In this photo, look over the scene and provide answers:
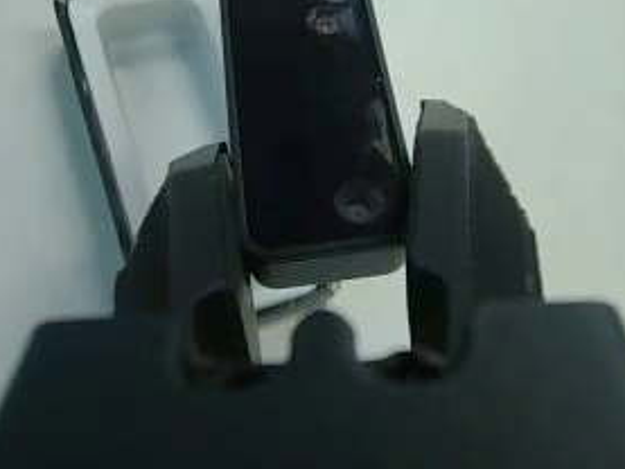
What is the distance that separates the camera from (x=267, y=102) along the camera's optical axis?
0.114 metres

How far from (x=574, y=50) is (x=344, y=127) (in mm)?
169

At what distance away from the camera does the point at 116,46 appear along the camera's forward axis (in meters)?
0.196

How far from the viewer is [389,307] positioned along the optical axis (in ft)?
0.626

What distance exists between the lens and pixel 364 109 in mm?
113

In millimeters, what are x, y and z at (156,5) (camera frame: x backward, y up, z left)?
(-192, 67, 46)

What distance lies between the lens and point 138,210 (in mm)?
169

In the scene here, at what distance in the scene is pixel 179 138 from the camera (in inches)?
7.75

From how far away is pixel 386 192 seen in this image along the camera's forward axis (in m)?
0.109

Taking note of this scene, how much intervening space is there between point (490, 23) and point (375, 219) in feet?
0.532

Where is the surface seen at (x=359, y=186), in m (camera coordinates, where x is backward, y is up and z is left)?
(-0.109, 0.008, -0.008)

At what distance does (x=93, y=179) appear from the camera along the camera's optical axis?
0.191 m

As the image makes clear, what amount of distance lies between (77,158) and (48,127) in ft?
0.043

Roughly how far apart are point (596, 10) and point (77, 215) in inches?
8.12

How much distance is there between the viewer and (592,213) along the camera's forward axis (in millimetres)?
220

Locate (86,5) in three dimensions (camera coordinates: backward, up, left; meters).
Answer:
(-0.184, 0.064, 0.063)
